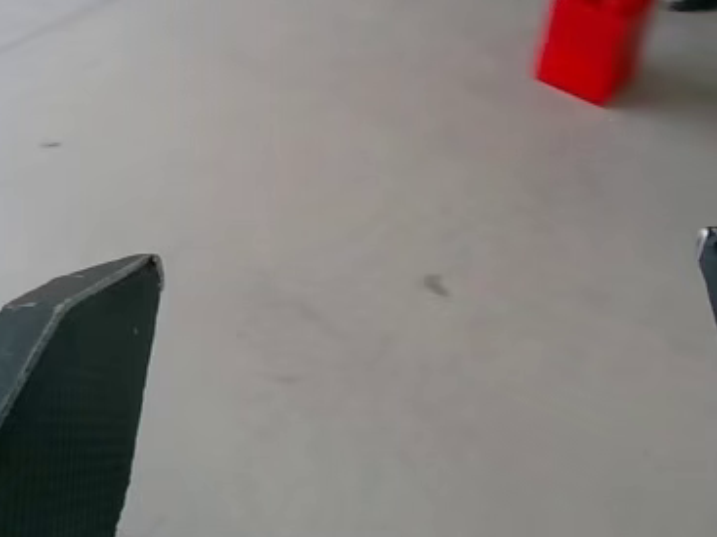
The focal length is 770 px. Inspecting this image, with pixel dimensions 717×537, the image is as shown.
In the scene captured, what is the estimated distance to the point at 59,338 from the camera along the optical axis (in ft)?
0.237

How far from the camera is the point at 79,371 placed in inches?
2.98

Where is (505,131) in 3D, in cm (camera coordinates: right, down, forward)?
(5.4, -5.1, 28.1)

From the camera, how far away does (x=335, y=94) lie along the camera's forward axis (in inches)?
11.72

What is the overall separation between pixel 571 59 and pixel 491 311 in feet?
0.418

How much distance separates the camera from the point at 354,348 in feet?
0.682

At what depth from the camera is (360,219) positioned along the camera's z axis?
0.804 ft

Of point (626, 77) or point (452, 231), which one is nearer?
point (452, 231)

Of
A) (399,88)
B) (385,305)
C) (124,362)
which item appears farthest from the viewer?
(399,88)

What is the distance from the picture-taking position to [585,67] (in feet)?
0.958

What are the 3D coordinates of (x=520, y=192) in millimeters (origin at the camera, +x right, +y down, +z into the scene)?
(54, -26, 258)

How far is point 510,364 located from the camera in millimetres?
205

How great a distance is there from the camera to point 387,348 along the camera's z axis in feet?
0.683

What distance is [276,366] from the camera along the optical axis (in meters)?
0.203

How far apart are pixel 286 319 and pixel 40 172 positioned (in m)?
0.109

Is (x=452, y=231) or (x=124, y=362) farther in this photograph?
(x=452, y=231)

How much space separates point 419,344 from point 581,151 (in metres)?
0.110

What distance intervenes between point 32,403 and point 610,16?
0.863ft

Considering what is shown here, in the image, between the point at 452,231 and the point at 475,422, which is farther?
the point at 452,231

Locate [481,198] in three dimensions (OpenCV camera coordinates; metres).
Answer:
(0.041, -0.024, 0.255)

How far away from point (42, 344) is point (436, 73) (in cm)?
26.2

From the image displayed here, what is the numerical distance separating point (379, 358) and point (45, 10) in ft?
0.810

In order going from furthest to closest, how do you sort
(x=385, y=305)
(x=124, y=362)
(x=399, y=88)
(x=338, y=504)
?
(x=399, y=88) → (x=385, y=305) → (x=338, y=504) → (x=124, y=362)
